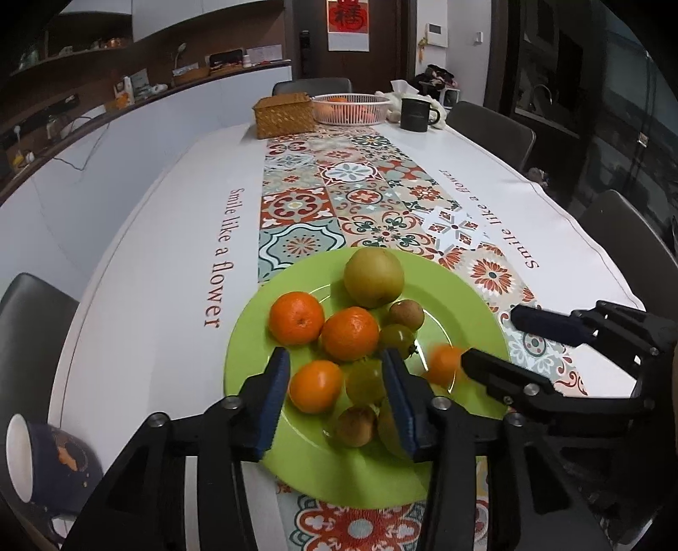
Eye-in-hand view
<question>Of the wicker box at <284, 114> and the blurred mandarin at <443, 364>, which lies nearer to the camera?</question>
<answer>Looks like the blurred mandarin.</answer>
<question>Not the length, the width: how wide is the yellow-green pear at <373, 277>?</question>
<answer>5.0 centimeters wide.</answer>
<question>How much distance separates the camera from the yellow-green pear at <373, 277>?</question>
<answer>About 19.6 centimeters.</answer>
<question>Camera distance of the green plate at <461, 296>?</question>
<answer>Close to 21.3 centimeters.</answer>
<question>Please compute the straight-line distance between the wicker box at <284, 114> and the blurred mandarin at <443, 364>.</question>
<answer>It's about 67.6 centimeters.</answer>
